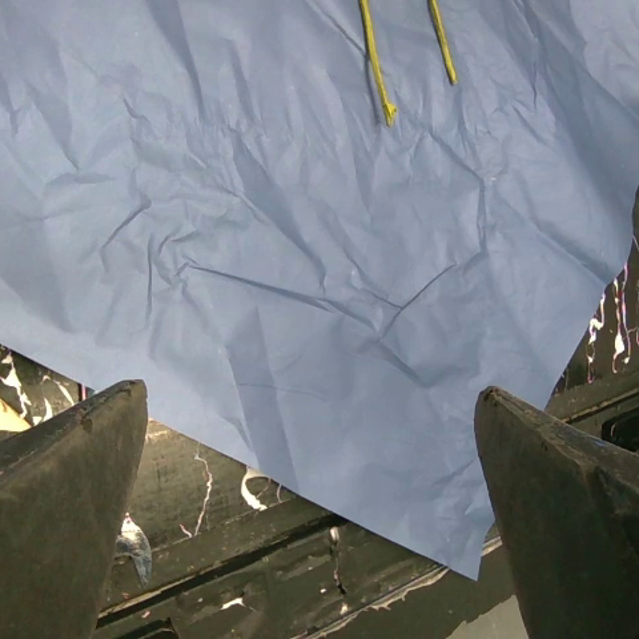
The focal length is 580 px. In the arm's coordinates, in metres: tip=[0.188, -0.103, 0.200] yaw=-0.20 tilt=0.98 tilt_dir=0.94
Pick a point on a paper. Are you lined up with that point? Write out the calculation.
Paper: at (113, 172)
Where the gripper would land, going straight down: (132, 353)
Error right in the image ≈ -0.008 m
Error up in the image ≈ 0.094 m
Image right, in the arm's axes = (cos(yaw), sin(yaw)) = (cos(-0.20), sin(-0.20)) = (0.980, -0.199)
Image up, in the arm's axes = (-sin(yaw), cos(yaw)) = (0.199, 0.980)
Move = error right * image right + error up * image up = -0.008 * (0.980, -0.199) + 0.094 * (0.199, 0.980) = (0.011, 0.094) m
Target = tip + move = (0.188, -0.103) + (0.011, 0.094) = (0.199, -0.009) m
Distance to move = sqrt(0.011^2 + 0.094^2) = 0.095 m
Lined up (within 0.02 m)? 0.095 >= 0.02, so no
